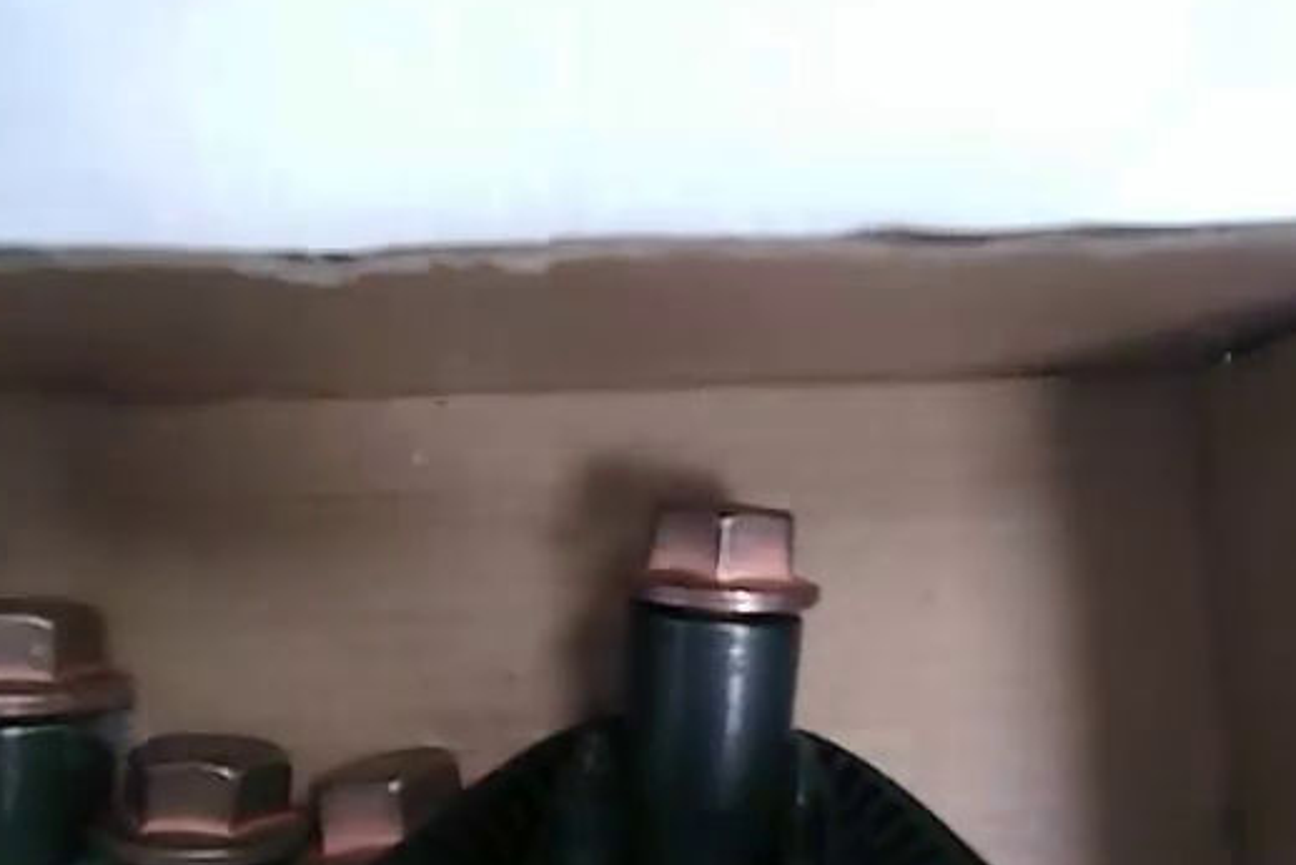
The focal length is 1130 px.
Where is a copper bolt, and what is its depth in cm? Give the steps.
Pixel: (11, 658)
Opposite edges: (20, 600), (20, 718)
Apparent span = 718 − 600 = 118 px
True span ≈ 1.2 cm
Distance from the camera = focal length × true span ÷ apparent span = 1130 × 1.2 ÷ 118 = 11.5 cm
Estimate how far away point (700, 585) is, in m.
0.118
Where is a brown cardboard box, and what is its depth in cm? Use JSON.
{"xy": [1151, 505], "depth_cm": 14.2}
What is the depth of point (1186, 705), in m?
0.142
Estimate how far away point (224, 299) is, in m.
0.097
